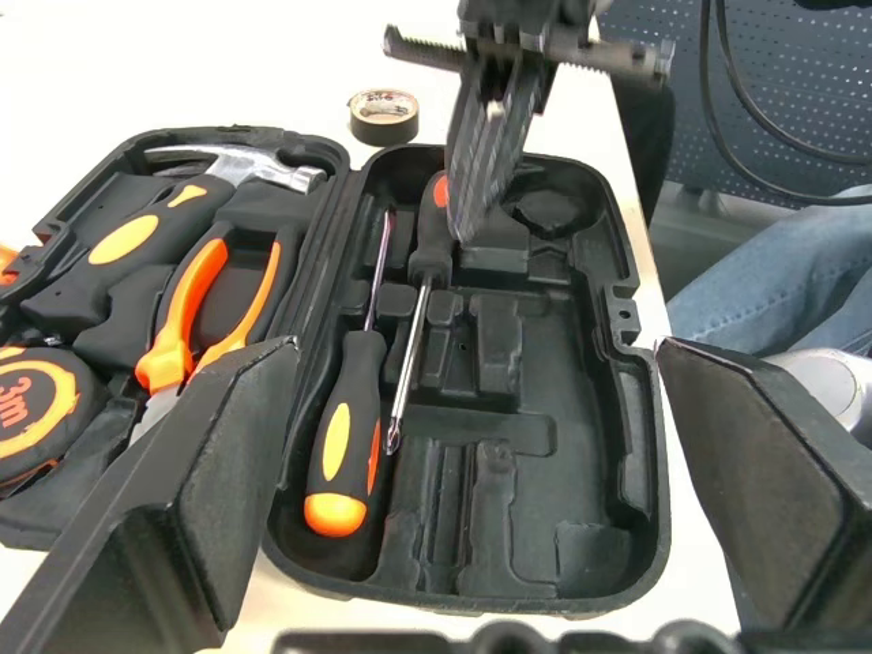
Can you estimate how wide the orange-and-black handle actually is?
0.023 meters
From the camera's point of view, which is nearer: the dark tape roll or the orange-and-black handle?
the orange-and-black handle
